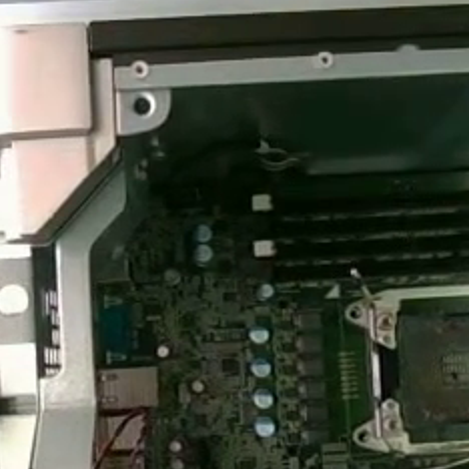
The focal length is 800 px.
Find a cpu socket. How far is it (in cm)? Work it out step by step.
Pixel: (467, 359)
Edge pixels: (455, 287), (465, 441)
Size in pixels = √((465 − 455)² + (441 − 287)²) = 154 px
Real size ≈ 7.0 cm
Depth = focal length × real size / size in pixels = 800 × 7.0 / 154 = 36.4 cm
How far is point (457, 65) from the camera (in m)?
0.213
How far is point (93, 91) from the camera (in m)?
0.213
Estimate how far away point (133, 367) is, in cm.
33.6
